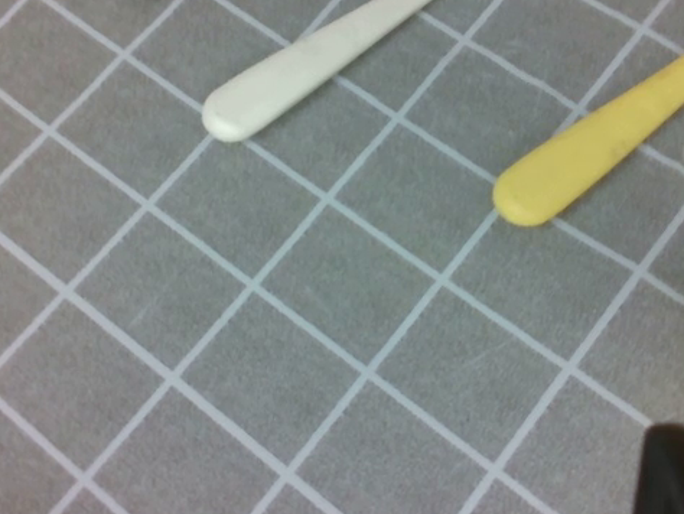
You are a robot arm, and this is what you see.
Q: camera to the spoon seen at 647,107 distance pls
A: 29.0 centimeters
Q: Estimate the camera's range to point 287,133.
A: 30.5 centimeters
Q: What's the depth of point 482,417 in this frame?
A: 26.5 centimeters
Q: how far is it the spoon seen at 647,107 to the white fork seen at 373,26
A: 9.8 centimeters
